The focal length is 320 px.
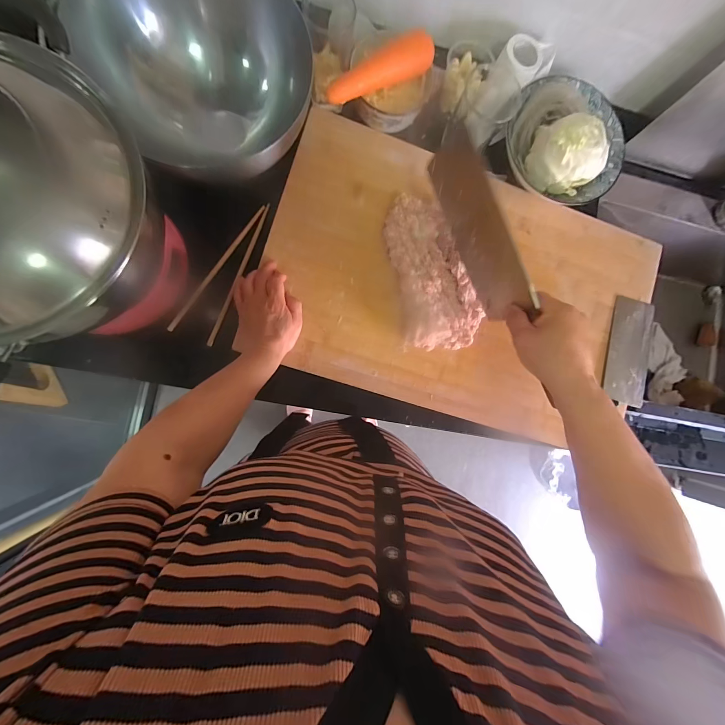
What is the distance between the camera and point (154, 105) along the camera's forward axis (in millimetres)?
399

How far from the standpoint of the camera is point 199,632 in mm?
145

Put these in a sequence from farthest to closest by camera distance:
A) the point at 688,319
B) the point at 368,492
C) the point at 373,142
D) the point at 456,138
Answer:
the point at 688,319 > the point at 373,142 > the point at 456,138 > the point at 368,492

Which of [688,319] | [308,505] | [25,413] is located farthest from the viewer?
[25,413]

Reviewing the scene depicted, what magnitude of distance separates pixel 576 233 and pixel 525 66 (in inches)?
9.93

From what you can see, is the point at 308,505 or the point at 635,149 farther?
the point at 635,149

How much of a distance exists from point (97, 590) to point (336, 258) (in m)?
0.435

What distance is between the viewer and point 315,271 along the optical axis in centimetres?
48.3

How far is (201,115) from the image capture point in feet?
1.464

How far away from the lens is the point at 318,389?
83.5 centimetres

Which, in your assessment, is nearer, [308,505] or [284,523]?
[284,523]

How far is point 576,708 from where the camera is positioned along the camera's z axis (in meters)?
0.159

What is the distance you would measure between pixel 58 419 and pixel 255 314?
1005mm

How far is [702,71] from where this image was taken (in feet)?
1.441

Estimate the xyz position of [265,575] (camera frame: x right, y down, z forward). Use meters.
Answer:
(-0.052, 0.114, 0.173)

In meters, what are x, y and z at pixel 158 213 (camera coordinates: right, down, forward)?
(-0.219, -0.161, 0.343)

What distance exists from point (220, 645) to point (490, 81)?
67.9 cm

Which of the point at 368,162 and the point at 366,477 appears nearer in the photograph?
the point at 366,477

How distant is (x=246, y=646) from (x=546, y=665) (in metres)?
0.162

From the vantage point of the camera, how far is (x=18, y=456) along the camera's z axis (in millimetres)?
925

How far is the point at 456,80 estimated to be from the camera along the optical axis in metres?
0.469

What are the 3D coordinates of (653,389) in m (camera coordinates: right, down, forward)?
(0.688, 0.063, 0.746)

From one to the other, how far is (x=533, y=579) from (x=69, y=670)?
0.909 ft
